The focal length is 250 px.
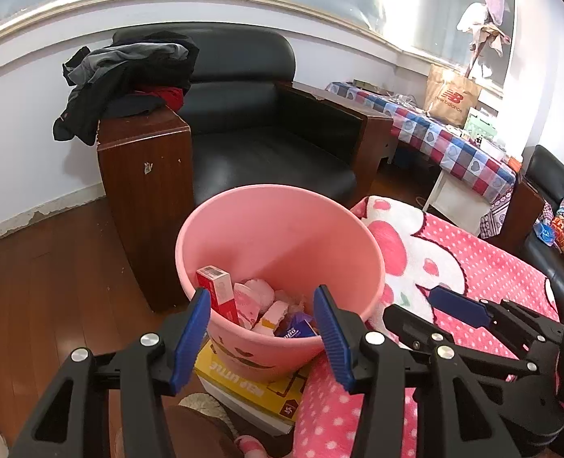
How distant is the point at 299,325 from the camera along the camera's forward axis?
1.231ft

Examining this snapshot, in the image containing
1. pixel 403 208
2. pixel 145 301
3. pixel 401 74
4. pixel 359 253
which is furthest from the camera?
pixel 401 74

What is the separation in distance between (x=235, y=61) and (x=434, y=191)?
4.110 ft

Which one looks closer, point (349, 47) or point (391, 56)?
point (349, 47)

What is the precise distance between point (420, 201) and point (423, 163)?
0.483 metres

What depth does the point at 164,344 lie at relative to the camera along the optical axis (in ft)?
0.238

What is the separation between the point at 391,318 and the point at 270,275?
0.995 feet

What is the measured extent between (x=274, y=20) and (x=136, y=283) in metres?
1.359

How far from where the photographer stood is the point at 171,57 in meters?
0.469

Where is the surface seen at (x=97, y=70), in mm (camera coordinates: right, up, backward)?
(-430, 382, -380)

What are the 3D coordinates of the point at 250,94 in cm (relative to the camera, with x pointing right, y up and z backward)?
(-12.0, 55.6, -92.0)

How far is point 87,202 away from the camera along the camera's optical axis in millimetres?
990

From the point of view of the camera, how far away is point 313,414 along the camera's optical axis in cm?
18.7

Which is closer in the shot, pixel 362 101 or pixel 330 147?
pixel 330 147

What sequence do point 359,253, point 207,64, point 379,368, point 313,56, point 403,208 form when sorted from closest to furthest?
point 379,368
point 359,253
point 403,208
point 207,64
point 313,56

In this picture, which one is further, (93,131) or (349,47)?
(349,47)

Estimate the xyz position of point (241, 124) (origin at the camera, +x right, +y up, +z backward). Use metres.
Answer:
(-0.160, 0.424, -0.941)

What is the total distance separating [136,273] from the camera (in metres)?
0.544

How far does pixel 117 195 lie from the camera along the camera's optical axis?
1.308 ft

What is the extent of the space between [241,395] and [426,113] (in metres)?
1.791

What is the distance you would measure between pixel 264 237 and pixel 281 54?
0.995 metres

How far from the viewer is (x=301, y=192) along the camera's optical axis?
341mm

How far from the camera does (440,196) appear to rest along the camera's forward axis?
1.258 m
